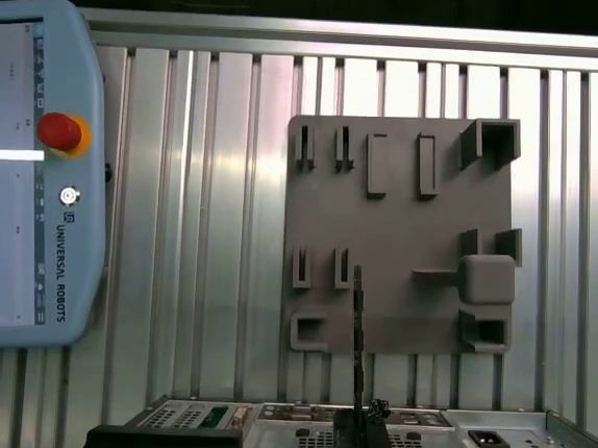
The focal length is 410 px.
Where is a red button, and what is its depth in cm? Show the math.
Position in the image: (58, 130)
Edges: (58, 113), (58, 150)
Apparent size = 150 - 113 = 37 px
True size ~ 2.9 cm
Depth = focal length * true size / apparent size = 410 * 2.9 / 37 = 32.1 cm
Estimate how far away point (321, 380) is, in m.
0.378
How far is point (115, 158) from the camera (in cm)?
37.8
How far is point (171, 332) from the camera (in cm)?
37.4
